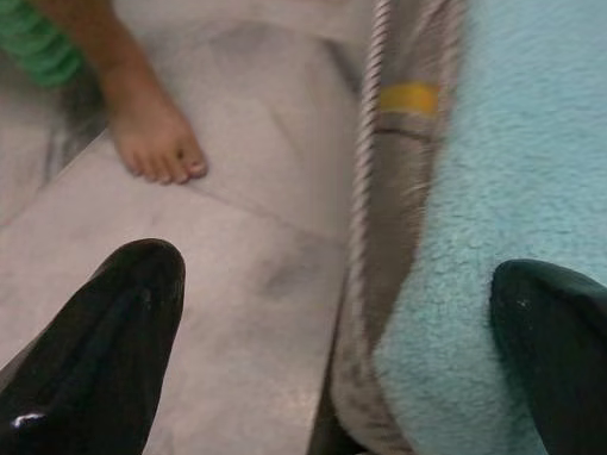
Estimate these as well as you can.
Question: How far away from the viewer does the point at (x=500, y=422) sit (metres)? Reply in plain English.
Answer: It's about 0.090 metres away.

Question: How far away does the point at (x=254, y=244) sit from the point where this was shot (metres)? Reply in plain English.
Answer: About 0.613 metres.

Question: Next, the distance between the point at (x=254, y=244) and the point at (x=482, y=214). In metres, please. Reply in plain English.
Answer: Somewhere around 0.522 metres.

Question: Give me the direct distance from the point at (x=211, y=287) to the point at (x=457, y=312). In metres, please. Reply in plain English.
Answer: Approximately 0.518 metres.

